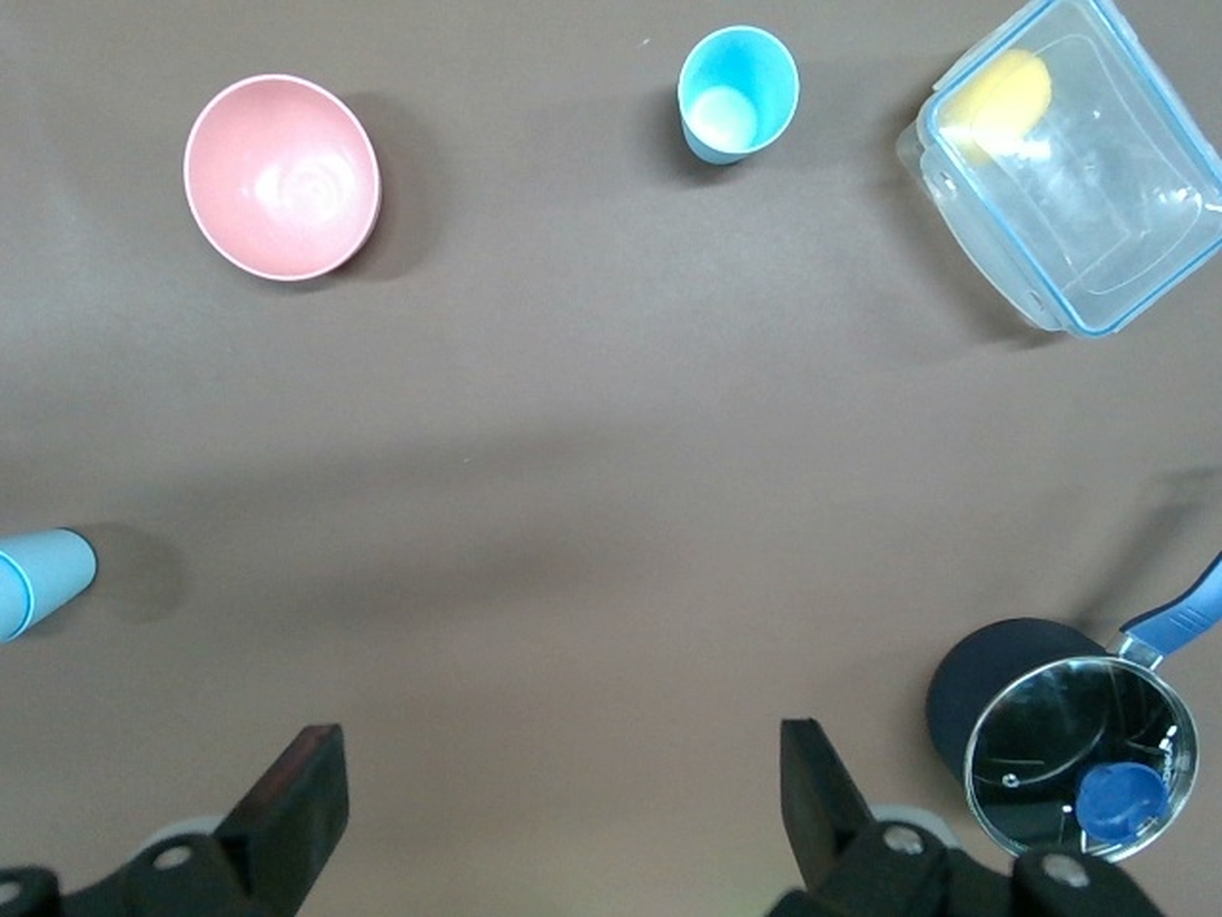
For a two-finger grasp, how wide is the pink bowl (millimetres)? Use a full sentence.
In reality, the pink bowl is 132 millimeters wide.
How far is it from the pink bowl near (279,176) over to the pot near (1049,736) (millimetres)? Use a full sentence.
Measured point to point, the pink bowl and the pot are 742 millimeters apart.
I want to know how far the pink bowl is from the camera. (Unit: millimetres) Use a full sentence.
In camera coordinates, the pink bowl has a depth of 548 millimeters.
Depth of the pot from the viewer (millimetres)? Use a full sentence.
The camera sees the pot at a depth of 590 millimeters.
